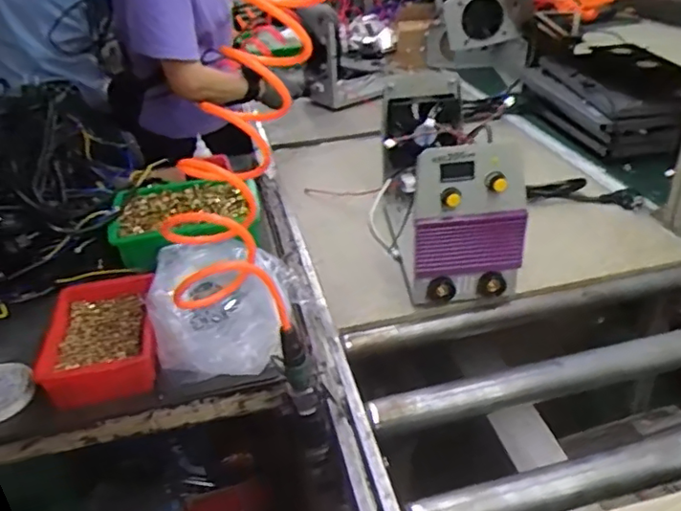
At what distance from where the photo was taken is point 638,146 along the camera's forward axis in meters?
1.225

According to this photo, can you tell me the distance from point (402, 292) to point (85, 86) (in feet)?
3.630

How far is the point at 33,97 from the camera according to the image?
1013 mm

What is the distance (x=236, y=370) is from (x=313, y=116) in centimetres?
106.6

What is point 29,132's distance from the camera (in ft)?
3.095

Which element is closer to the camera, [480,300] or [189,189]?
[480,300]

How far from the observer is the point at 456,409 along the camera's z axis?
0.758 m

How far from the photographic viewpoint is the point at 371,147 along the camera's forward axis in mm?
1342

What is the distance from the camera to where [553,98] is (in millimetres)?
1426

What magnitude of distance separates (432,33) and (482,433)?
1.263 m

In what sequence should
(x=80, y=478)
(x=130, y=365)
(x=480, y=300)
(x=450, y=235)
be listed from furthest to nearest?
(x=80, y=478) → (x=480, y=300) → (x=450, y=235) → (x=130, y=365)

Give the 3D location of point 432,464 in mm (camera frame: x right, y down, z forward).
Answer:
(158, 357, 1015)

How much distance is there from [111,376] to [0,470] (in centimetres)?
42.4

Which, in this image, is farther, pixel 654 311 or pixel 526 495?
pixel 654 311

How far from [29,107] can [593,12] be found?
7.165ft

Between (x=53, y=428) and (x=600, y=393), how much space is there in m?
0.977

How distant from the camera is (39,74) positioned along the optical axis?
155.0 cm

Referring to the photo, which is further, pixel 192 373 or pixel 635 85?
pixel 635 85

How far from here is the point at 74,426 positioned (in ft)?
2.312

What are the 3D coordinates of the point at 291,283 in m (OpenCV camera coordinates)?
(-0.072, 0.041, 0.872)

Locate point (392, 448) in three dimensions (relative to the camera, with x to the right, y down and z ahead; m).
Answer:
(0.090, 0.333, 1.027)

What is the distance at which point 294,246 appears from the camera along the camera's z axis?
3.387 feet

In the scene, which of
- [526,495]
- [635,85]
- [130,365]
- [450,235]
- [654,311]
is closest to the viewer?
[526,495]
